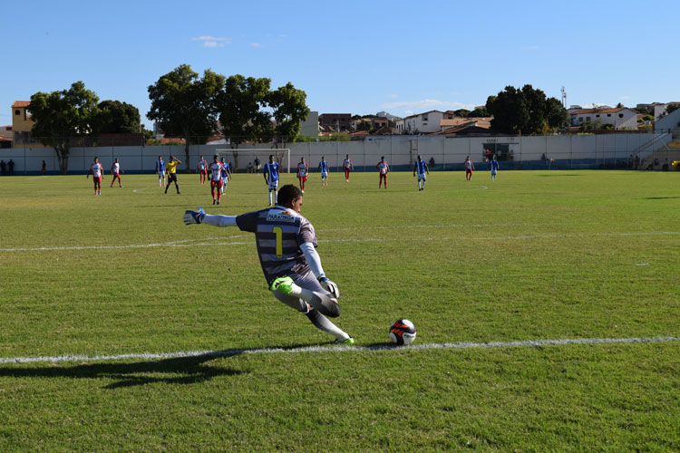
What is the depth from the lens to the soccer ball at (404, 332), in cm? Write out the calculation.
Edges: (389, 332), (416, 332)
True size across the view ≈ 25.8 cm
Size in the image = 416 − 389 = 27 px
Focal length ≈ 620 px
Distance = focal length × true size ÷ size in the image = 620 × 25.8 ÷ 27 = 592.4 cm
